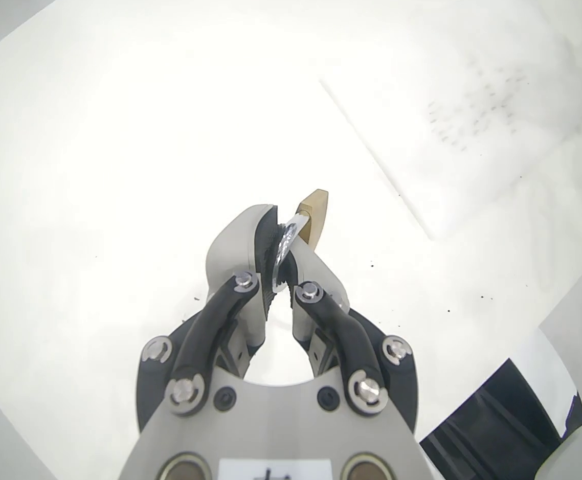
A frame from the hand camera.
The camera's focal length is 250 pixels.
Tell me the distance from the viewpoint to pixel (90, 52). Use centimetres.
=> 21.4 cm
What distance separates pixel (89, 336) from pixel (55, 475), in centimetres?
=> 15.7 cm
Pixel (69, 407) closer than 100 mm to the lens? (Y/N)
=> N
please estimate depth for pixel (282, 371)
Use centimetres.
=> 23.7 cm
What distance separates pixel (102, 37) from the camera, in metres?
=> 0.215 m
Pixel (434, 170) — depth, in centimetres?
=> 24.6 cm
